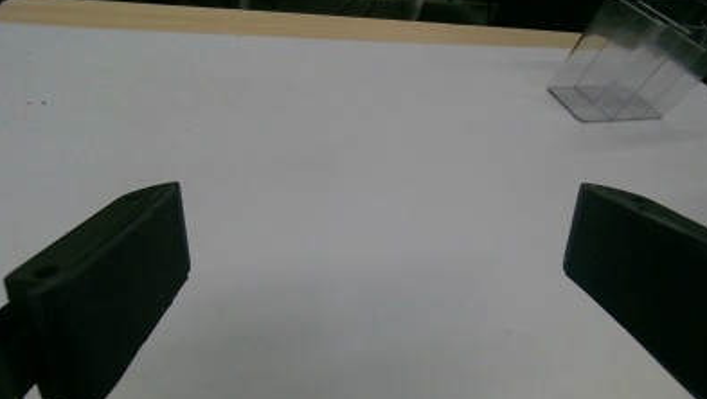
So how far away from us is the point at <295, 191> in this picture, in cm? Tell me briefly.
The camera sees the point at <295, 191> at a depth of 24.4cm.
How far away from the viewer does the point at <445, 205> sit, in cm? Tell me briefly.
In camera coordinates, the point at <445, 205> has a depth of 26.6cm.
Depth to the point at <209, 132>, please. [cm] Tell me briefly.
The distance from the camera to the point at <209, 132> is 26.2cm.
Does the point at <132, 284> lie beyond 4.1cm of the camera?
Yes.
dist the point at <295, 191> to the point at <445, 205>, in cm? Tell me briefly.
Taking depth into account, the point at <295, 191> and the point at <445, 205> are 10.1cm apart.
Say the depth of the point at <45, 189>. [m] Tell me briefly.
From the viewpoint of this photo, the point at <45, 189> is 0.203m away.
